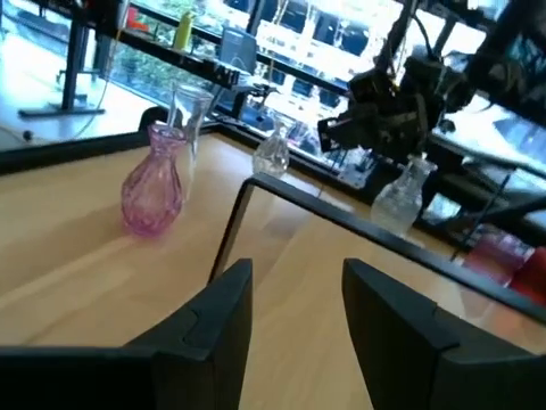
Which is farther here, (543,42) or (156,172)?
(543,42)

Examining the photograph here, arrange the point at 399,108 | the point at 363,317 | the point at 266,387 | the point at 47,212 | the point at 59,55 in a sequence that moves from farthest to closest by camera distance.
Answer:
the point at 59,55 → the point at 399,108 → the point at 47,212 → the point at 266,387 → the point at 363,317

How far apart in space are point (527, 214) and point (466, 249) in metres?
0.116

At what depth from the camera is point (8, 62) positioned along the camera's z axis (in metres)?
3.279

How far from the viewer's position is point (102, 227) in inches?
14.41

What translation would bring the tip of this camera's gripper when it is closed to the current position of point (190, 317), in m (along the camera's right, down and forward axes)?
(-0.022, 0.001, -0.042)

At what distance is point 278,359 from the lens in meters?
0.282

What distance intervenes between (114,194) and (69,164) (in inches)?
3.16

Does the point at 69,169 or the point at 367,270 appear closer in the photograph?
the point at 367,270

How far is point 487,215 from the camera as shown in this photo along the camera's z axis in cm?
68.5

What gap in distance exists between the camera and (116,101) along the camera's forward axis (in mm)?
3384

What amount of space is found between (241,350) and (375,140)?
1.659 feet

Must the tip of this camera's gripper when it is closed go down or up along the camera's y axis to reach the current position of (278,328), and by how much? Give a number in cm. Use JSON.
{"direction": "down", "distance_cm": 8.6}

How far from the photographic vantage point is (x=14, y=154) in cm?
39.3

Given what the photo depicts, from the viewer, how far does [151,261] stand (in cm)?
34.7

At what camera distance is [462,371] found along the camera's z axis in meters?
0.053

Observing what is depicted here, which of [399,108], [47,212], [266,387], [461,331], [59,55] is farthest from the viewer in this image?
[59,55]

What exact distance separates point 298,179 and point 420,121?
265 mm

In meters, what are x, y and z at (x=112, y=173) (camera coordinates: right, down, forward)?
(-0.209, -0.041, 0.471)

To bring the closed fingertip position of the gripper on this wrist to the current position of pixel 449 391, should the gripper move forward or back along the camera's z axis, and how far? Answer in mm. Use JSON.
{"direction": "back", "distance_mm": 53}

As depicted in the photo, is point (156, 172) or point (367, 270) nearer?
point (367, 270)

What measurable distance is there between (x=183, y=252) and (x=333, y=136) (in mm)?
287

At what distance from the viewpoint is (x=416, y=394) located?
0.066m

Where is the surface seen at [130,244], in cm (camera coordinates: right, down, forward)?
(-14.1, 3.9, 35.8)

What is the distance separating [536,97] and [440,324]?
4.445ft

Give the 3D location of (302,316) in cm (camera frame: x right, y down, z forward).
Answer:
(2.7, 10.3, 34.0)

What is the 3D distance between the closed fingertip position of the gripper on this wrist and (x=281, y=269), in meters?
0.298
